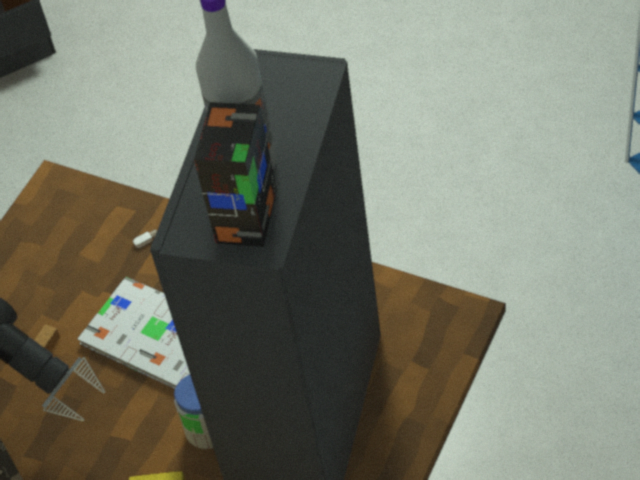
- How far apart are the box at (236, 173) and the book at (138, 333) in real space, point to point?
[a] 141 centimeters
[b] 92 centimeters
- b
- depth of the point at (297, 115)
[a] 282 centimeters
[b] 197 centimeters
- b
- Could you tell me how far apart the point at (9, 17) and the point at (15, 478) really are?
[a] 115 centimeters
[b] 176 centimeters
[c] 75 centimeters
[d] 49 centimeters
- b
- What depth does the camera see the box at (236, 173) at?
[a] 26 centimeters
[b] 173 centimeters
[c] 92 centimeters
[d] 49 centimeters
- b
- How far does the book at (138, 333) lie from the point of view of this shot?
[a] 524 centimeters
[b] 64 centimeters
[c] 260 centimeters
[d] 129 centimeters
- c
